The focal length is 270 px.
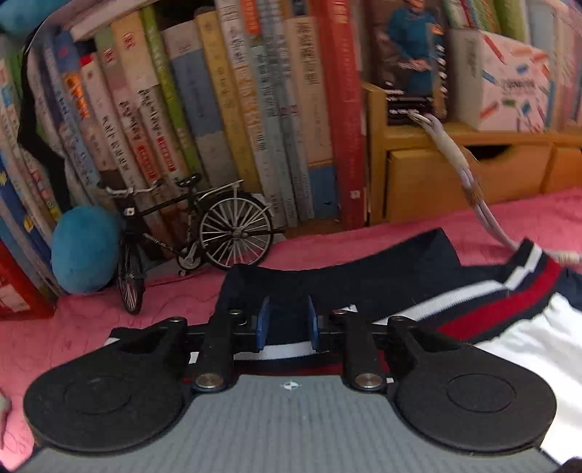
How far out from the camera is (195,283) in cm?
19.6

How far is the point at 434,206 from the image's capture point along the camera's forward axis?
225 mm

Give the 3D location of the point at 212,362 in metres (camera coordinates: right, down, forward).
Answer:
(-0.021, 0.035, 0.066)

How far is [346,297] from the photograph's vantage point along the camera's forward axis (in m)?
0.150

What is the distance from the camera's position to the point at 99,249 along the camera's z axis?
0.181m

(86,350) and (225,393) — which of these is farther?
(86,350)

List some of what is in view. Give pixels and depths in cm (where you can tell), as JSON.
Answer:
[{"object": "black model bicycle", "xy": [196, 233], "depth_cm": 21.2}, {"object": "band", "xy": [483, 302]}, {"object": "books", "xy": [204, 108], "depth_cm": 20.2}, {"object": "blue plush ball", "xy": [85, 249], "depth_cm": 17.1}]

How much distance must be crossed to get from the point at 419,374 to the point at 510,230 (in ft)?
0.671

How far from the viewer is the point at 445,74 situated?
0.607 feet

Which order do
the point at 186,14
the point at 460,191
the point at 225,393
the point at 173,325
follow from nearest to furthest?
the point at 225,393
the point at 173,325
the point at 186,14
the point at 460,191

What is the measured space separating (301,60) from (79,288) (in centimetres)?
26.2

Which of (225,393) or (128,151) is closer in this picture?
(225,393)

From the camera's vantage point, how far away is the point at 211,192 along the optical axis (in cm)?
21.5

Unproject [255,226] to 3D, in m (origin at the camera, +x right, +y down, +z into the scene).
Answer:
(-0.028, -0.007, 0.223)

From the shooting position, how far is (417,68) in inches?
7.16

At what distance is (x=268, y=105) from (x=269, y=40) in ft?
0.181

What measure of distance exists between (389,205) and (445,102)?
0.372ft

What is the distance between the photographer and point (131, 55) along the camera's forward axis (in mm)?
148
